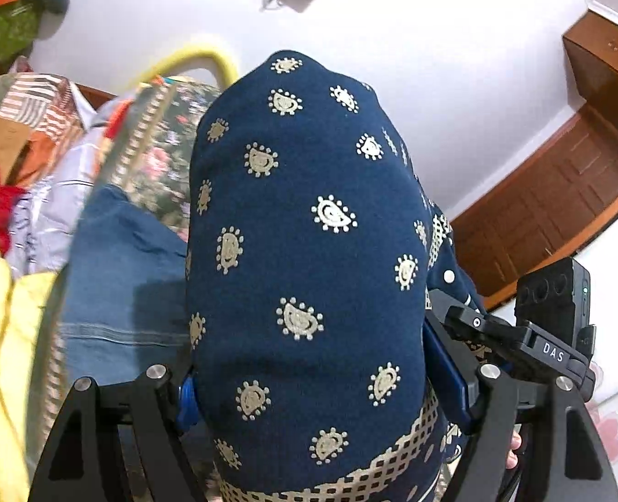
Depth reading at point (181,179) in meters? Number only.
=> 0.43
Along the viewing direction, how far away is point (224,73) in meters? Number only.
=> 1.05
Point (497,208) is how far from the camera in meters? Number only.
=> 1.79
From this vantage point, how far off is point (124,146) in meters? Number only.
=> 0.37
Between point (509,225) and point (460,213), which is at greater depth?
=> point (460,213)
